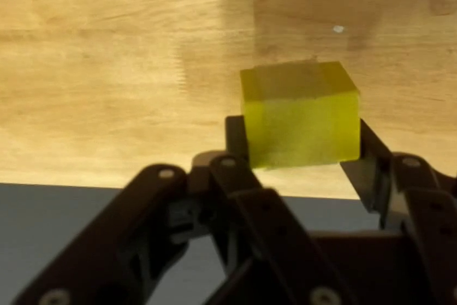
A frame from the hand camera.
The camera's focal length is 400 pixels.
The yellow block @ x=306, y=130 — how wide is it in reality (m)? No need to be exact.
About 0.04 m.

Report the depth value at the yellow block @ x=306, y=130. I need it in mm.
Roughly 144 mm from the viewpoint.

